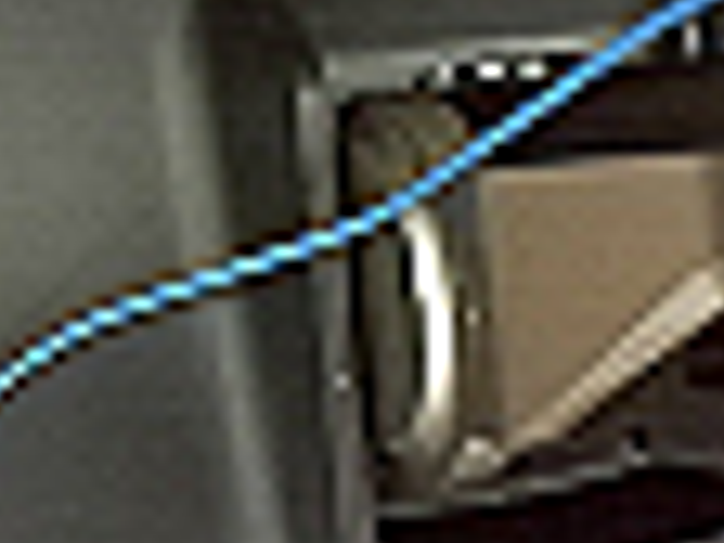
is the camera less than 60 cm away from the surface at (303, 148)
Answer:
yep
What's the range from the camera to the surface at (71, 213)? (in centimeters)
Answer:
37.1 cm.
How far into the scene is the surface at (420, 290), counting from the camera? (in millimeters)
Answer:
About 324 mm from the camera.
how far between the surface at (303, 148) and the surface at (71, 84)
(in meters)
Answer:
About 0.084 m apart.
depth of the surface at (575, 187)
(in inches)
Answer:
Depth: 10.8 in.
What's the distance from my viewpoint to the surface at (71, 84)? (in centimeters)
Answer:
The camera is 37.4 cm from the surface at (71, 84).
